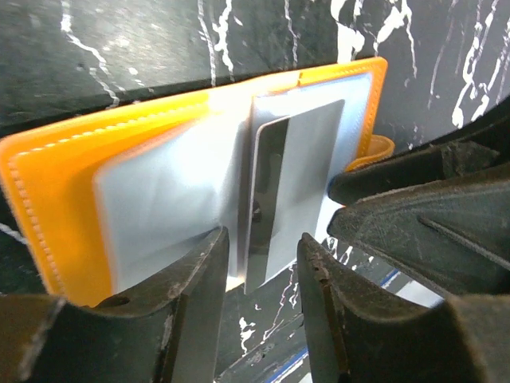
The approach depth from the fingertips to the silver-grey credit card seen at [296, 183] is about 1.9 centimetres.
The arm's lateral step to align the jaws with the silver-grey credit card seen at [296, 183] is 1.6 centimetres to the right.
